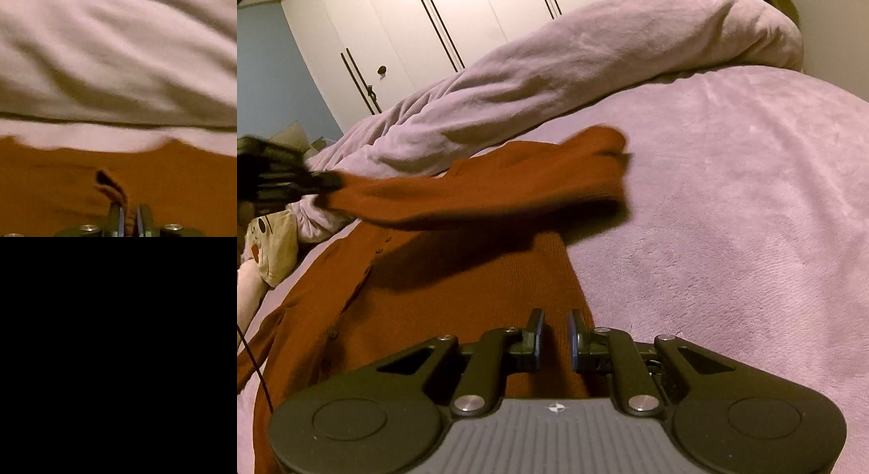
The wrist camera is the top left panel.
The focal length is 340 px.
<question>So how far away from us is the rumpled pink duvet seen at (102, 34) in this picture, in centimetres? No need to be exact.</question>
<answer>Maybe 40 centimetres.</answer>
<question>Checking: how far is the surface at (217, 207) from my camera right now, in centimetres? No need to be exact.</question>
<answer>It's roughly 32 centimetres from the lens.</answer>
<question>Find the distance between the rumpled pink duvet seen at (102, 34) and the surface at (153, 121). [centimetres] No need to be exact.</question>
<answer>My estimate is 12 centimetres.</answer>
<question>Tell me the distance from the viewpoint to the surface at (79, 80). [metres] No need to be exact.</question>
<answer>It's roughly 0.38 metres from the lens.</answer>
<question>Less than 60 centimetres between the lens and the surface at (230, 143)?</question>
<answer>Yes.</answer>
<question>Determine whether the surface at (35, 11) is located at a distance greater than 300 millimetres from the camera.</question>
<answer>Yes.</answer>
